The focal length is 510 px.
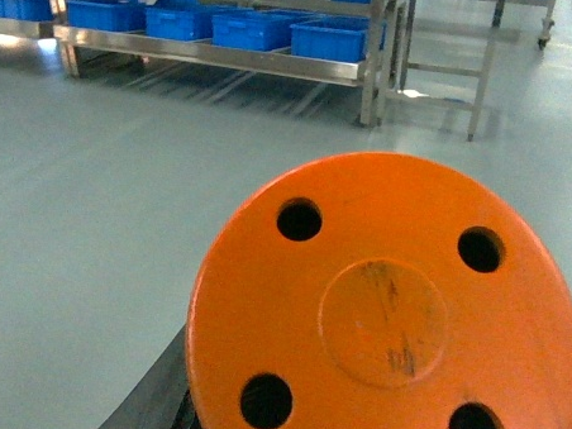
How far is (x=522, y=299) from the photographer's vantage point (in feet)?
0.255

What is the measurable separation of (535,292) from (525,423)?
18 millimetres

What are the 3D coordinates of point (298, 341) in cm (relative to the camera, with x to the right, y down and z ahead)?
(0.2, 2.0, 8.0)

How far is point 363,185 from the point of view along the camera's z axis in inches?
3.06

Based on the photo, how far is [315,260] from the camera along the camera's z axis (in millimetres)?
81

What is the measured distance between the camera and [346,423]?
0.250 feet

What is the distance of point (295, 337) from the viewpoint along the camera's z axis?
8.0cm

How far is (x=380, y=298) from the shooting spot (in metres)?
0.080

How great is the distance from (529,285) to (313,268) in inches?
1.29

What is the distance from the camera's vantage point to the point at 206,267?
0.079 metres

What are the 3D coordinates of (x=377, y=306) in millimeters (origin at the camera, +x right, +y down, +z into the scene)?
(14, 14, 80)

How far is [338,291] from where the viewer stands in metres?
0.081

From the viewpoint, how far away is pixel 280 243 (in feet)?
0.262

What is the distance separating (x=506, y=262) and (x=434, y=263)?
0.42 inches

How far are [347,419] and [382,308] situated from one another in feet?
0.056

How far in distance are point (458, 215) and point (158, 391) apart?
2.11 inches

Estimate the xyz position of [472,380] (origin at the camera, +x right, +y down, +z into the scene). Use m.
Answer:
(0.028, 0.025, 0.077)
